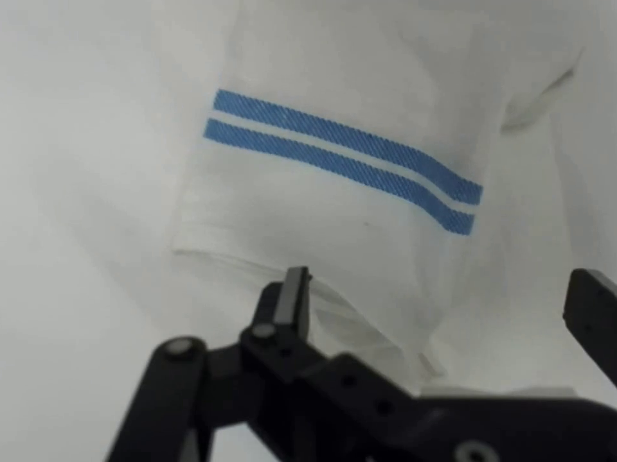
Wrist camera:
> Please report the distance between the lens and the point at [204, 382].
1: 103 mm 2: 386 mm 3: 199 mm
1
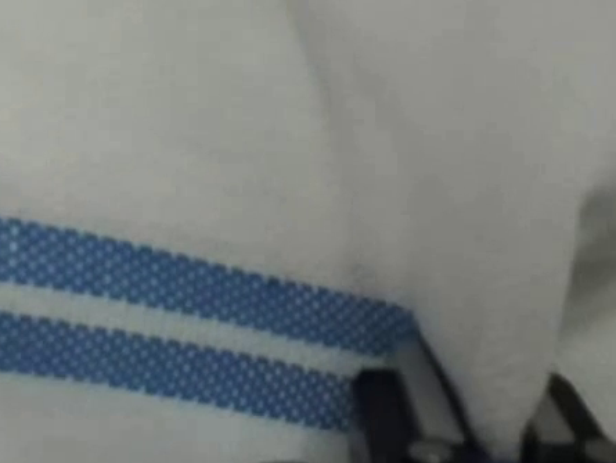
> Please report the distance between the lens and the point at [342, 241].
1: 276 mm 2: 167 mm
2
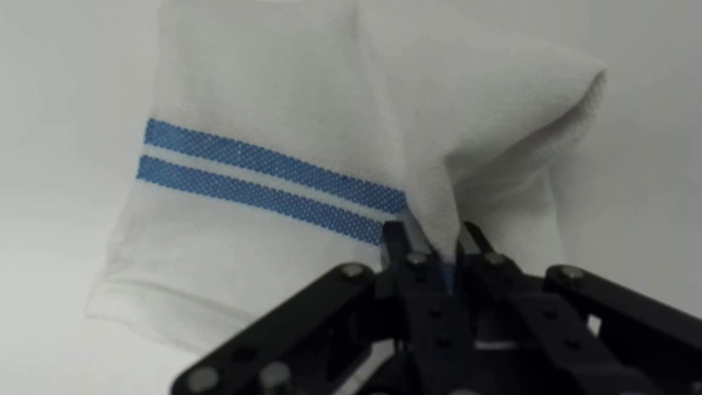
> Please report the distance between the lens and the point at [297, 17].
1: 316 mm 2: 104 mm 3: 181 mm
3
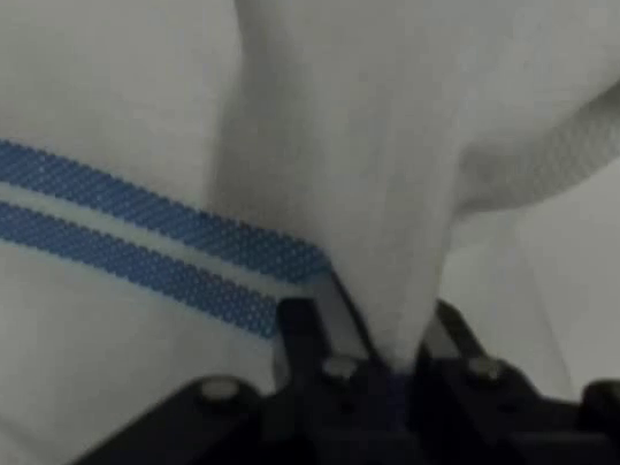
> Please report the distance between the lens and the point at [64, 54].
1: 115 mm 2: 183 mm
2
